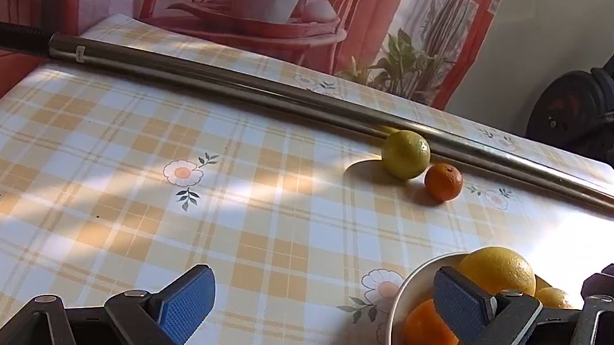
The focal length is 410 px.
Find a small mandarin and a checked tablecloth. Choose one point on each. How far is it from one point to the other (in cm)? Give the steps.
Small mandarin: at (443, 182), depth ≈ 37.6 cm
Checked tablecloth: at (110, 187), depth ≈ 27.3 cm
Offset across the image ≈ 26.8 cm
Depth offset = 37.6 − 27.3 = 10.3 cm
Distance = √(offset across the image² + depth offset²) = √(26.8² + 10.3²) = 28.7 cm
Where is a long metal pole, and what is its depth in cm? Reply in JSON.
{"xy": [231, 77], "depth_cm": 40.0}
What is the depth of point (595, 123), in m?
1.116
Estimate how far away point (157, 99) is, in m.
0.374
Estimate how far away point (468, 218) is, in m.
0.382
